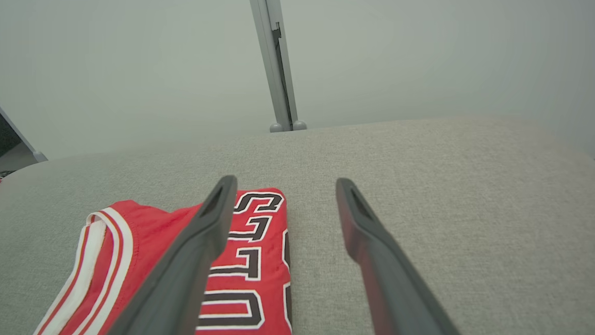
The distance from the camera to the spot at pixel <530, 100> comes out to 630 mm.
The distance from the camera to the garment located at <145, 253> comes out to 218 mm.
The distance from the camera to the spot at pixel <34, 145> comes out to 908 mm.
